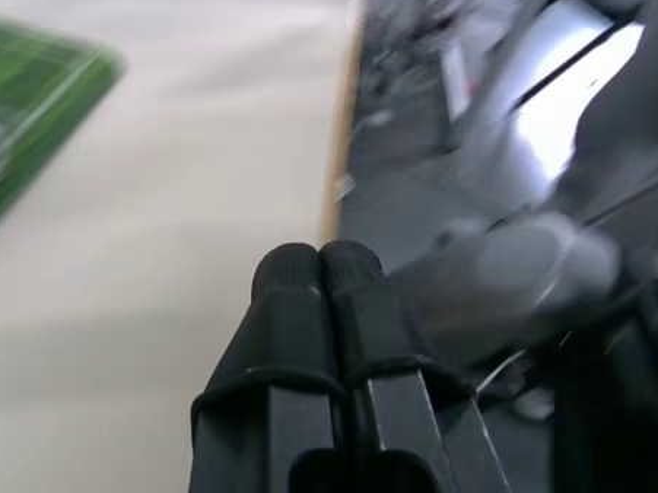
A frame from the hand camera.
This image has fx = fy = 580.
Of the spot at (38,258) and the spot at (57,88), which is a longer way from the camera? -> the spot at (57,88)
What is the depth value of the spot at (305,117)? -> approximately 0.209 m
Estimate depth: the spot at (260,197). -> approximately 0.170 m
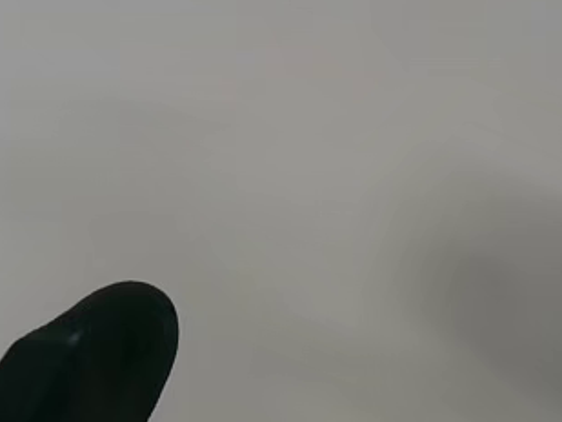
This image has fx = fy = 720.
Of the spot at (131,401) and the spot at (393,293), which is a longer way from the camera? -> the spot at (393,293)
What is the depth value of the spot at (104,333)? -> approximately 0.083 m
Estimate depth: the spot at (50,341). -> approximately 0.078 m
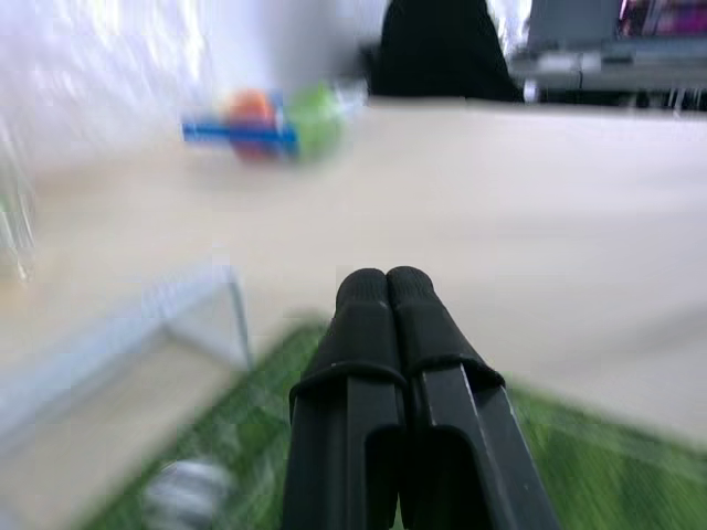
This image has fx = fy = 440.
Of the soccer ball at (189,488) and the spot at (186,360), which is a longer way from the camera? -> the spot at (186,360)
What is the depth value of the spot at (130,476)? -> approximately 0.159 m
Estimate depth: the spot at (629,442). -> approximately 0.158 m
